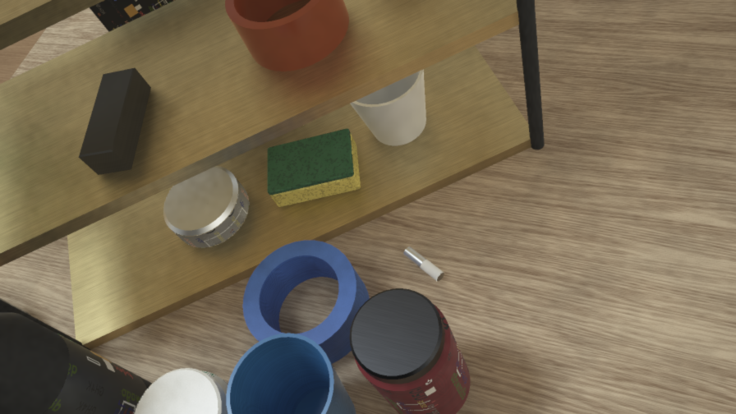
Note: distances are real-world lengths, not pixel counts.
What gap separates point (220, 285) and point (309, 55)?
0.862 feet

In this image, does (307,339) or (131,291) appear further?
(131,291)

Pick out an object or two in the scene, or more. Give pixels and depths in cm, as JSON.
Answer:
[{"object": "can", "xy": [206, 208], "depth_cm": 66.1}, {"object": "jar", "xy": [410, 353], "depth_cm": 44.2}, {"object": "battery", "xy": [424, 264], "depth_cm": 60.7}]

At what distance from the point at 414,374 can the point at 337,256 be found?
0.180m

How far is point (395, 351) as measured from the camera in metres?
0.445

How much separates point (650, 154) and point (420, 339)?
318 millimetres

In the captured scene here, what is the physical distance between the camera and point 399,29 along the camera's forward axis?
0.528 m

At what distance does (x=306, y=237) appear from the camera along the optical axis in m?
0.653

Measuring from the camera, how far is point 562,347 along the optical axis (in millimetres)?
545

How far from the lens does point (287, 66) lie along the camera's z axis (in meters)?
0.532

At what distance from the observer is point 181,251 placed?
68.6 cm

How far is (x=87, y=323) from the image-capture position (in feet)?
2.202

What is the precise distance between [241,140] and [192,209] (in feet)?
0.594

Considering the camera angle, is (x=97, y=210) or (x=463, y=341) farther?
(x=463, y=341)

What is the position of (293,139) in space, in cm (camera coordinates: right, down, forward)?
(-8.3, -7.6, 72.5)

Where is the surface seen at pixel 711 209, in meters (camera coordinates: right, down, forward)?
(0.302, 0.002, 0.571)

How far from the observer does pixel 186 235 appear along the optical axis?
25.79 inches

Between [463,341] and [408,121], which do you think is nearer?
[463,341]
